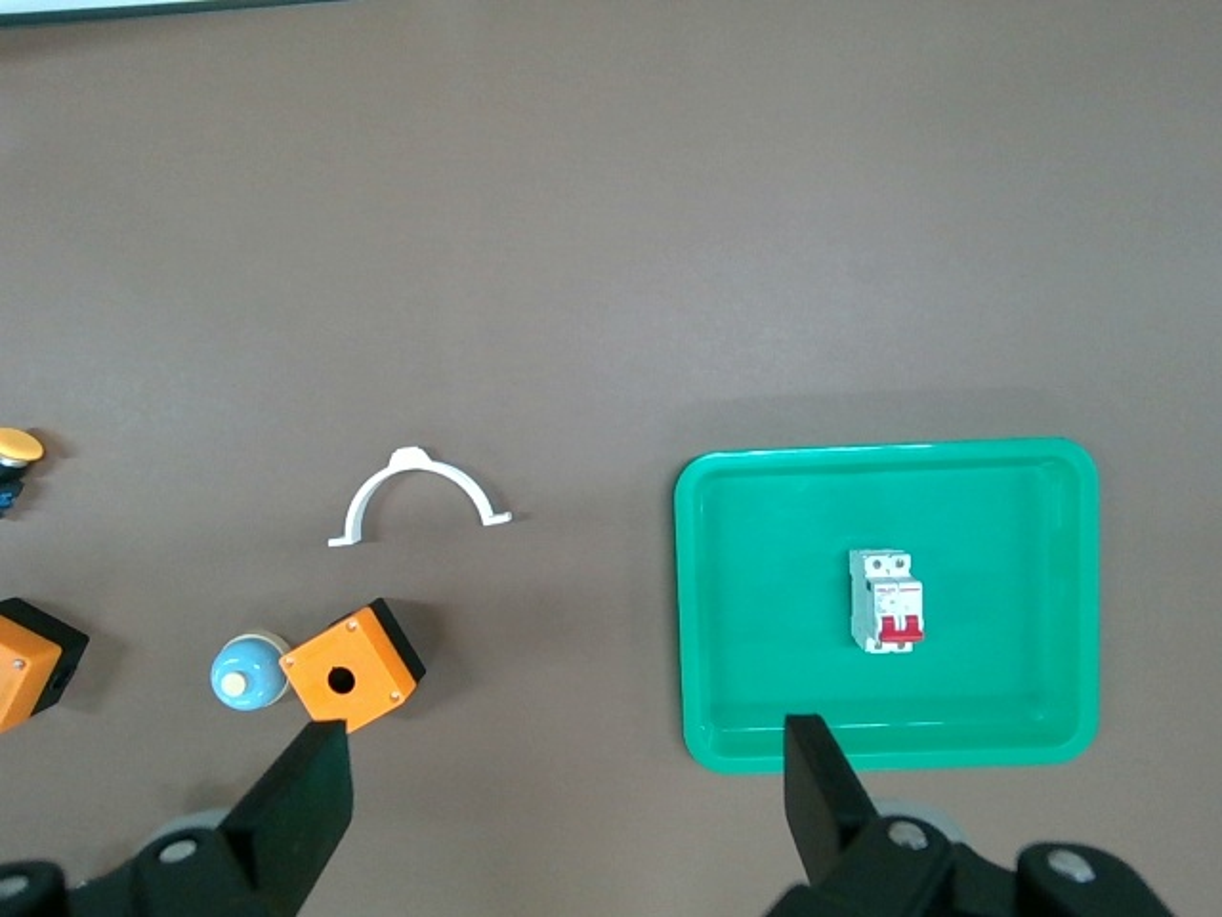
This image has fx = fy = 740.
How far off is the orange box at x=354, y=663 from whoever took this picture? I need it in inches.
22.2 in
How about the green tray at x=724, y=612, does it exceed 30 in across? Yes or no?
no
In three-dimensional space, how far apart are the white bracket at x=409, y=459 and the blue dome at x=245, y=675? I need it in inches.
8.6 in
